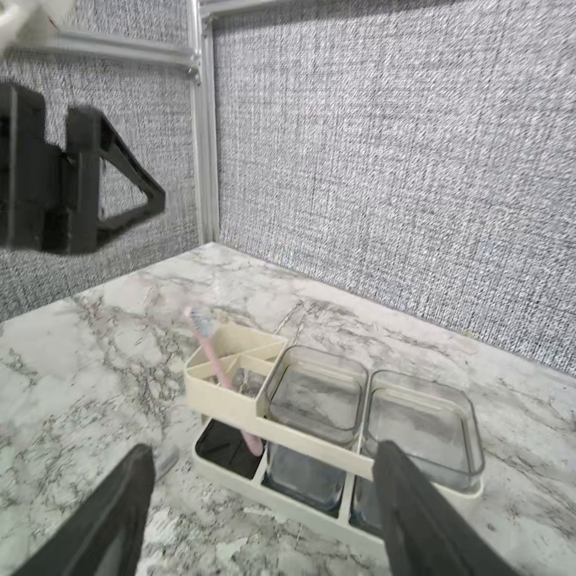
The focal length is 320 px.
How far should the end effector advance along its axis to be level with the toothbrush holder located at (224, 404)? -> I'd say 12.9 centimetres.
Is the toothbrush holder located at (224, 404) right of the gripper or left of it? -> Left, I think.
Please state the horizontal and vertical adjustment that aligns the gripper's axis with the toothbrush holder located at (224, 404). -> Go 3.4 centimetres left and 11.3 centimetres down.
